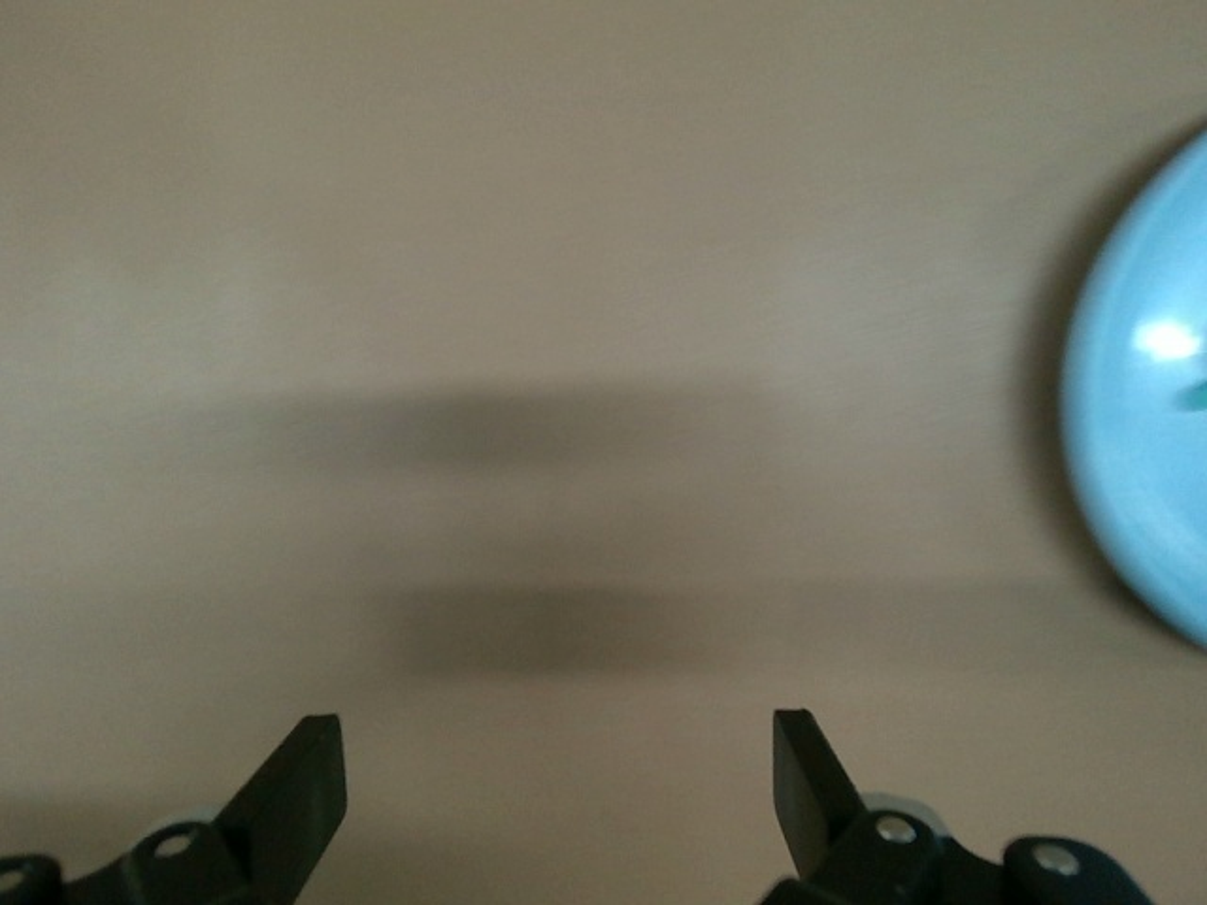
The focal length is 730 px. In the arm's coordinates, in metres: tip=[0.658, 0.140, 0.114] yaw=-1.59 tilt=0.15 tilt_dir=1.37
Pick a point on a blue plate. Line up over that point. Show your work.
Blue plate: pixel (1138, 340)
Going straight down, the gripper lands at: (621, 583)
Offset right in the picture ~ 0.174 m
Offset up in the picture ~ 0.088 m
Picture right, in the arm's axes = (cos(yaw), sin(yaw)) = (cos(-1.59), sin(-1.59)) = (-0.019, -1.000)
Picture up, in the arm's axes = (-sin(yaw), cos(yaw)) = (1.000, -0.019)
Move = offset right * picture right + offset up * picture up = 0.174 * (-0.019, -1.000) + 0.088 * (1.000, -0.019) = (0.085, -0.176) m
New position = tip + move = (0.658, 0.140) + (0.085, -0.176) = (0.743, -0.036) m
Distance to move = sqrt(0.085**2 + (-0.176)**2) = 0.195 m
Already lined up (within 0.02 m)? 0.195 >= 0.02, so no
